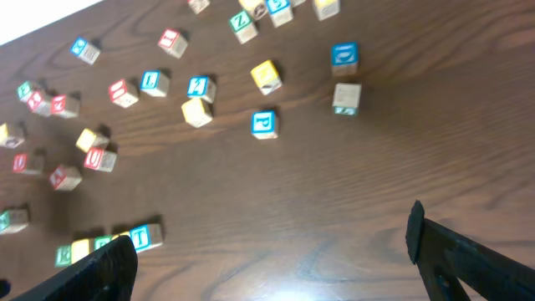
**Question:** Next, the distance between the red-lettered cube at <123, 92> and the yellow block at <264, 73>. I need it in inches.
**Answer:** 9.3

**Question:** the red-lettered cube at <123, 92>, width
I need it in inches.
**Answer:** 1.7

